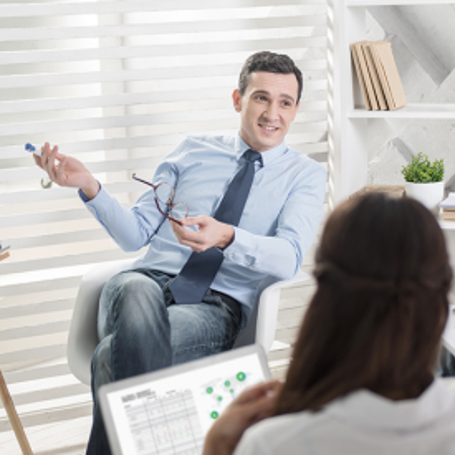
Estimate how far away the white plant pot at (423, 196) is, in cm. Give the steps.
Endpoints: (405, 193), (444, 193)
Physical size ≈ 14.2 cm
Apparent size = 444 - 405 = 39 px
Focal length ≈ 740 px
Depth = focal length · physical size / apparent size = 740 · 14.2 / 39 = 269.4 cm
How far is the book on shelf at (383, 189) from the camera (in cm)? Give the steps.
Endpoints: (354, 192), (405, 192)
Physical size ≈ 18.7 cm
Apparent size = 405 - 354 = 51 px
Depth = focal length · physical size / apparent size = 740 · 18.7 / 51 = 271.3 cm
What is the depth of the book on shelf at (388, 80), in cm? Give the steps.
Endpoints: (378, 41), (399, 108)
Physical size ≈ 25.5 cm
Apparent size = √((399 - 378)² + (108 - 41)²) = 70 px
Depth = focal length · physical size / apparent size = 740 · 25.5 / 70 = 269.6 cm
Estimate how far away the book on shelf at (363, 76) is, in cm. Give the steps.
Endpoints: (355, 42), (371, 110)
Physical size ≈ 25.6 cm
Apparent size = √((371 - 355)² + (110 - 42)²) = 70 px
Depth = focal length · physical size / apparent size = 740 · 25.6 / 70 = 270.6 cm
